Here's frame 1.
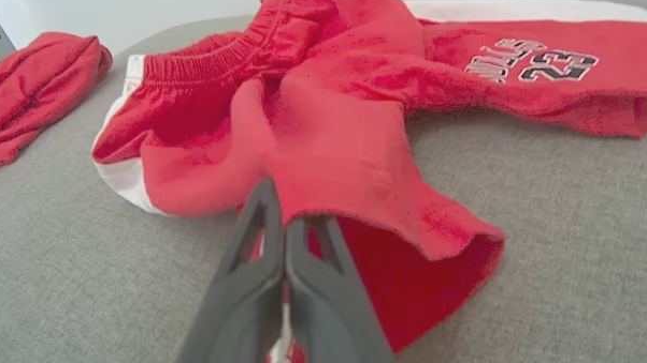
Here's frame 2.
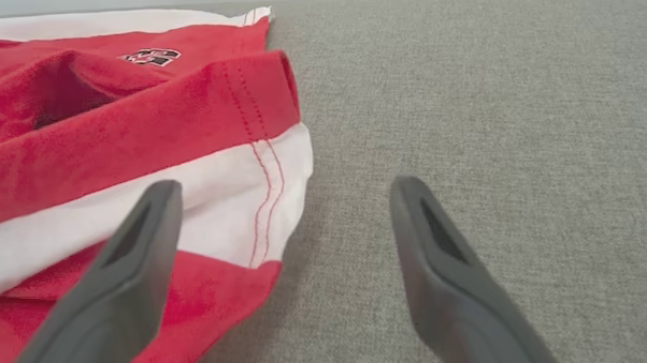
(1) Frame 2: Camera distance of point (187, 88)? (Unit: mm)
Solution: 164
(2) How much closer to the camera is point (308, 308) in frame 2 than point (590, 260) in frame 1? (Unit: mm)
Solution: 29
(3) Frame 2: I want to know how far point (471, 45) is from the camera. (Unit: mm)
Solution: 273
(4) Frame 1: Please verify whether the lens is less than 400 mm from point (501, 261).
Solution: Yes
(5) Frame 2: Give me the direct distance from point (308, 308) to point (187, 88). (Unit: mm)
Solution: 78
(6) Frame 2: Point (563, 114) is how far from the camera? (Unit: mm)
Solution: 217
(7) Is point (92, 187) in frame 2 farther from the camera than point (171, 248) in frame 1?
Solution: No
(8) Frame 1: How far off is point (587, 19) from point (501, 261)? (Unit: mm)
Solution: 199
